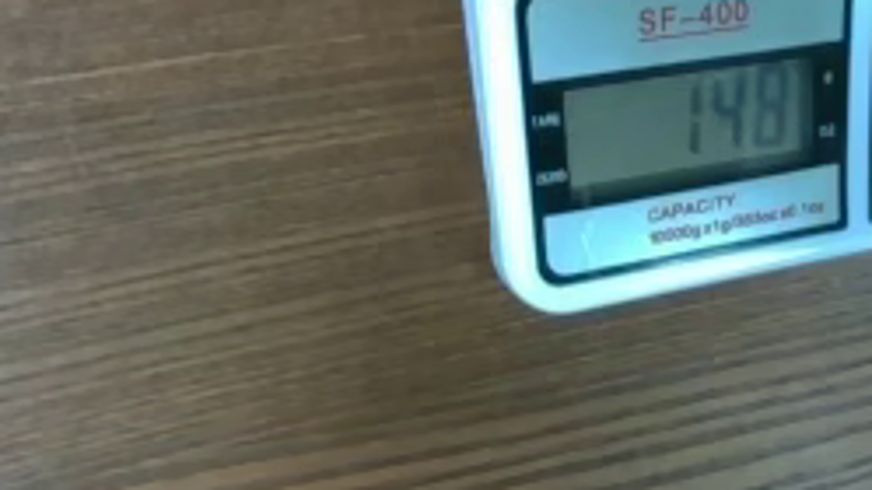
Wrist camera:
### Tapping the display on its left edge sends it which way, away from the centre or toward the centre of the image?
Away from the centre

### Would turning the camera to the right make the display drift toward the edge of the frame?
No

